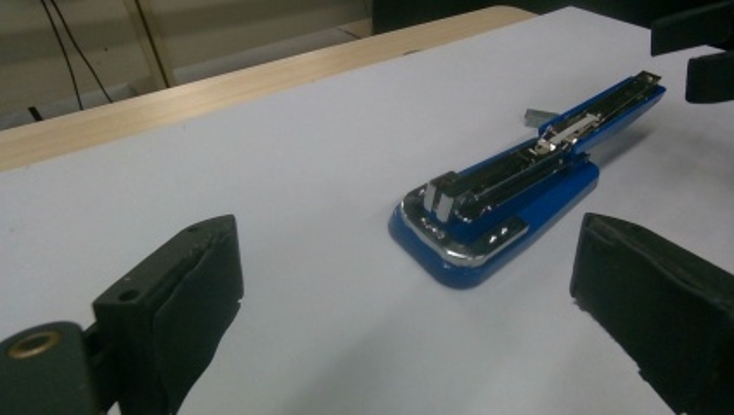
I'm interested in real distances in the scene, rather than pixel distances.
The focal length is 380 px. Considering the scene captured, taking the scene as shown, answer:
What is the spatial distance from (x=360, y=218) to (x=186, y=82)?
4.409 ft

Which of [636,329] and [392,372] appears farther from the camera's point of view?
[392,372]

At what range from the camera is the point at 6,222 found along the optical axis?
0.633 ft

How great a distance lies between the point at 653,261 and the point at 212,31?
1468 millimetres

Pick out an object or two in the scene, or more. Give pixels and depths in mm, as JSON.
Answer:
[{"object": "stapler", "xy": [502, 196], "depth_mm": 184}]

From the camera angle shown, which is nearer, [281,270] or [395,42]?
[281,270]

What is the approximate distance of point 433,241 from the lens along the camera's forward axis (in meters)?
0.173

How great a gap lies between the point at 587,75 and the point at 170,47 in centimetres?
127.7

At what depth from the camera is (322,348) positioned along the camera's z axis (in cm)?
15.2

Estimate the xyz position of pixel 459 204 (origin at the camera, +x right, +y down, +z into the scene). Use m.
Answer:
(0.041, -0.001, 0.168)

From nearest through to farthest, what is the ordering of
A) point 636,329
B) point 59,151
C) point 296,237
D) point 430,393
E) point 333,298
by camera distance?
point 636,329 < point 430,393 < point 333,298 < point 296,237 < point 59,151

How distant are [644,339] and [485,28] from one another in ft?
1.614

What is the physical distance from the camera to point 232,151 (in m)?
0.244

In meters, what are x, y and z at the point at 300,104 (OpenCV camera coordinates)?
(-0.051, -0.079, 0.287)

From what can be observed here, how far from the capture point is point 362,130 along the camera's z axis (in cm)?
26.5

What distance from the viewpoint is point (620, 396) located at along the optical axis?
5.61 inches

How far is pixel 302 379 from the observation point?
0.470ft

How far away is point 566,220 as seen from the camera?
8.22 inches
